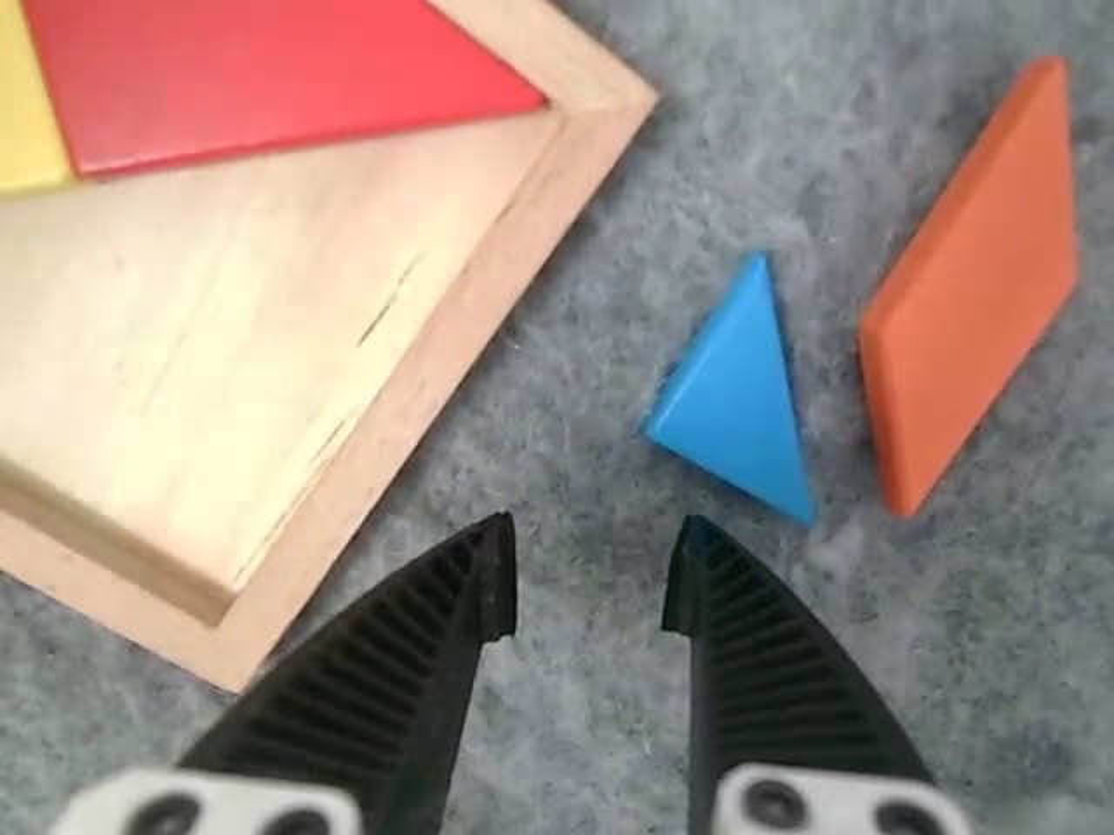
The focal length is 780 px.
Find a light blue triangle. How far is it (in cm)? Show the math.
Position in the image: (740, 397)
Edge pixels: (650, 410), (792, 386)
Size in pixels = sqrt((792 - 650)^2 + (410 - 386)^2) = 144 px
Actual size ≈ 2.4 cm
Depth = focal length * actual size / size in pixels = 780 * 2.4 / 144 = 13.0 cm
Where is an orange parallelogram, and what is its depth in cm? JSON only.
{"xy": [973, 287], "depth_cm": 12.4}
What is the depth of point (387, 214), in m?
0.123
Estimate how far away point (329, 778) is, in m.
0.077
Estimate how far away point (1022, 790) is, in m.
0.162
